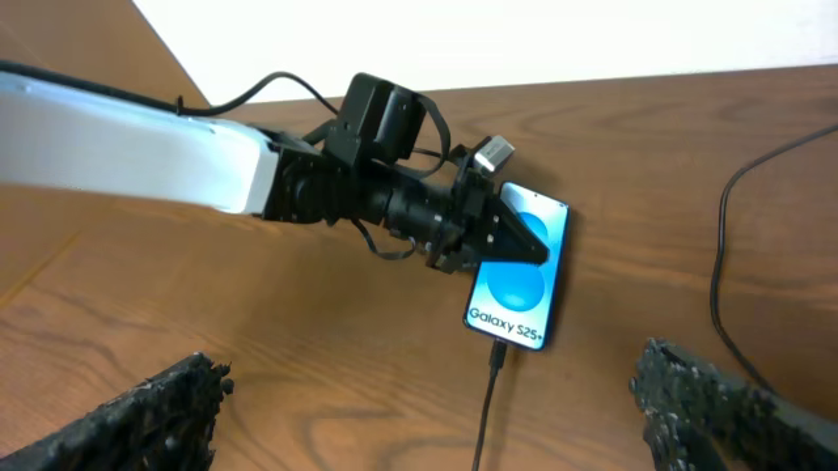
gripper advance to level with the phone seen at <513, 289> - 250 mm
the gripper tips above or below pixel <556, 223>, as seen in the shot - below
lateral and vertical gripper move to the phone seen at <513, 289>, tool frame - right by 86 mm and down by 130 mm
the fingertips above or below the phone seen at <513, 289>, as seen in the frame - below
